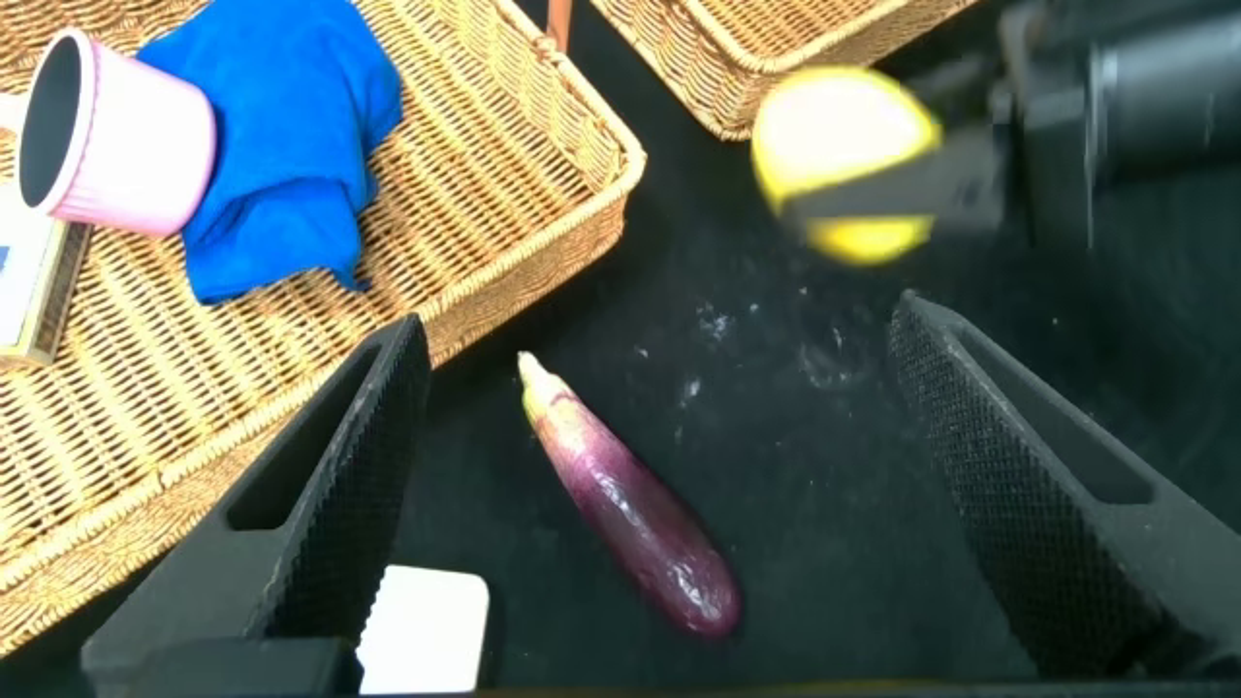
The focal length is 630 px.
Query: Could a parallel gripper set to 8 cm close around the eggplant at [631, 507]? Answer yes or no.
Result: Yes
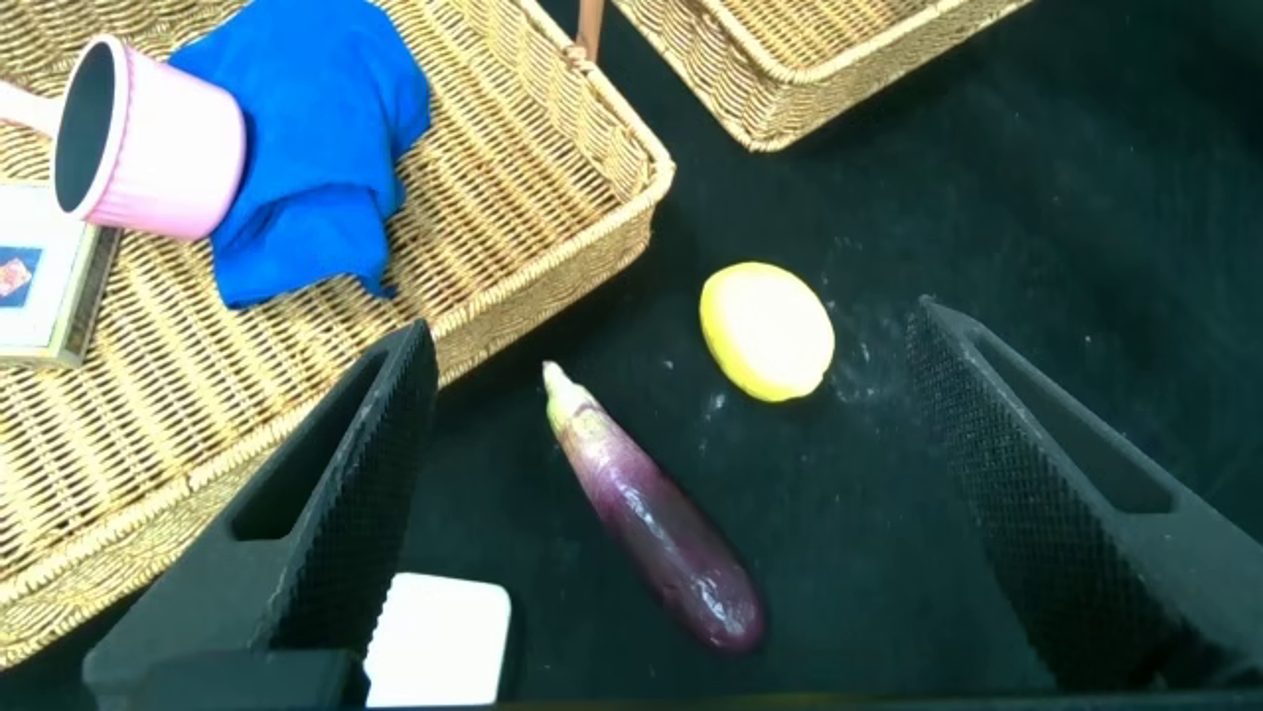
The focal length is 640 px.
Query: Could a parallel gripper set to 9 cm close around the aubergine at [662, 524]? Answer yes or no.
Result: Yes
